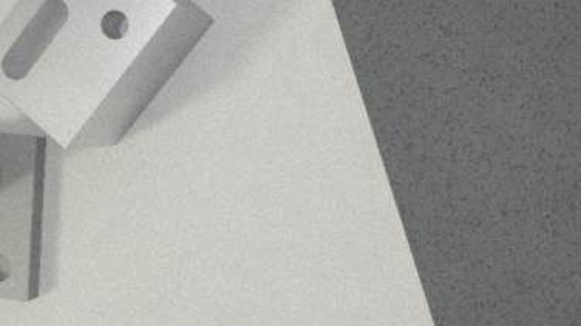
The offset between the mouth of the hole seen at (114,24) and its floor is 2 cm.
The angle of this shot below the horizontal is 80°.
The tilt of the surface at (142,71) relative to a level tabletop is 90°.
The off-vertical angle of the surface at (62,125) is 90°.
